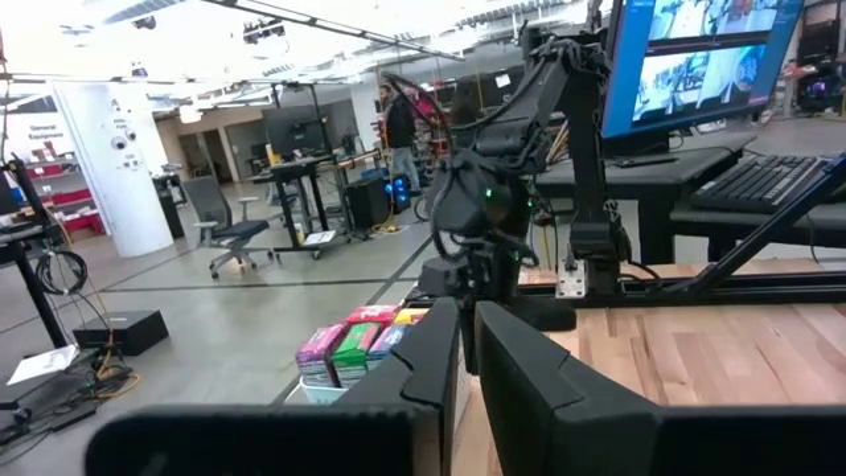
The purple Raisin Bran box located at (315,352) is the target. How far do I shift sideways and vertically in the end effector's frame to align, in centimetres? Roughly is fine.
It's 14cm left and 23cm down in the gripper's frame.
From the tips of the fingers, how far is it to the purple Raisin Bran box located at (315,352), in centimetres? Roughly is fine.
Something like 41cm.
